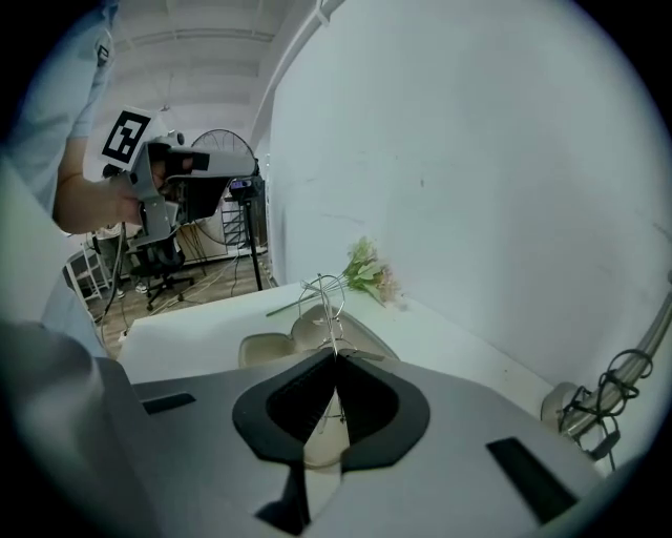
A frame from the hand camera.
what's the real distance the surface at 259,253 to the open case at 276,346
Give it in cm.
271.8

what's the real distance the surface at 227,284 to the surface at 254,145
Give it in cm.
275.1

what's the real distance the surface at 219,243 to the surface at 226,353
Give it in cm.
267.3

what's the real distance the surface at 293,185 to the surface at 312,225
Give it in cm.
35.1

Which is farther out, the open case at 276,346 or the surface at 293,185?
surface at 293,185

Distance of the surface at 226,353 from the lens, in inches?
7.1

